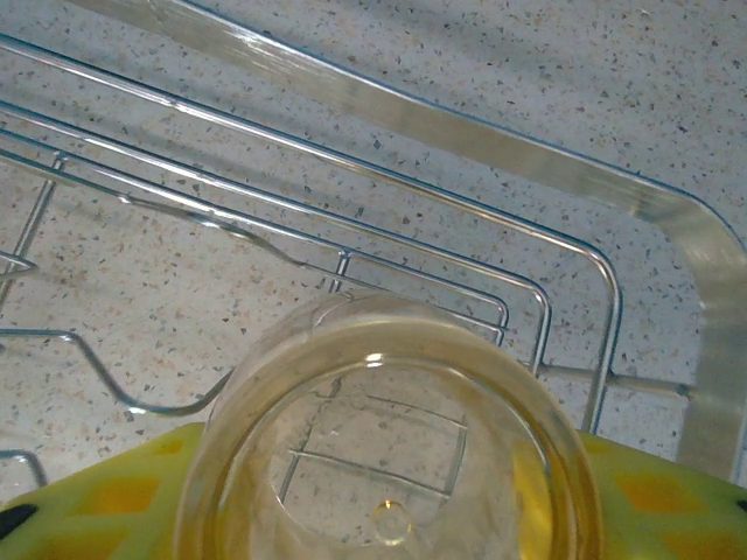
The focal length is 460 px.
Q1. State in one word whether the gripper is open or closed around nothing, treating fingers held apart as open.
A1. Open

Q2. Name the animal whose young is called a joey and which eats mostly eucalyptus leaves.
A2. The koala

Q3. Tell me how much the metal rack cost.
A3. Can't tell from the photo

Q4. Verify: TCP axis passes within 4.2 centimetres of the amber cup at (385, 432). (Y/N)
A4. N

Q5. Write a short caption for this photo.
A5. Clear cup held over a wire rack

